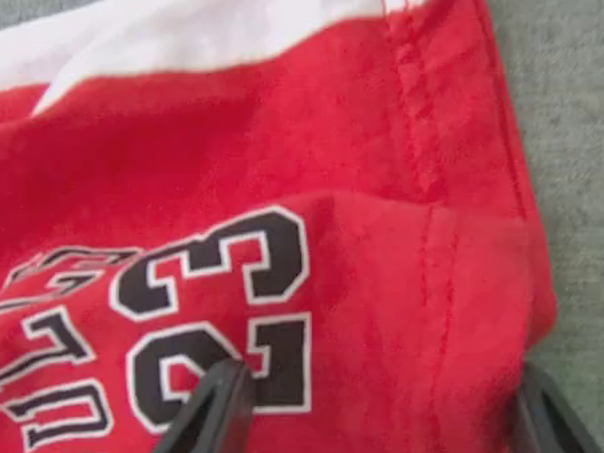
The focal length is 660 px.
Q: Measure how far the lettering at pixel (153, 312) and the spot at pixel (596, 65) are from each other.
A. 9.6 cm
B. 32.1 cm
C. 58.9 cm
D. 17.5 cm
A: A
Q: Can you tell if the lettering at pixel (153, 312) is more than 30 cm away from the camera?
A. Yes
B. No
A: B
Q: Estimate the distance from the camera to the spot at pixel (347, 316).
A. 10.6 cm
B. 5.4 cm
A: A
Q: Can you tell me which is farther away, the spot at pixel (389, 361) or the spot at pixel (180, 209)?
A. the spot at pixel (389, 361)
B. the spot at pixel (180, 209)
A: B
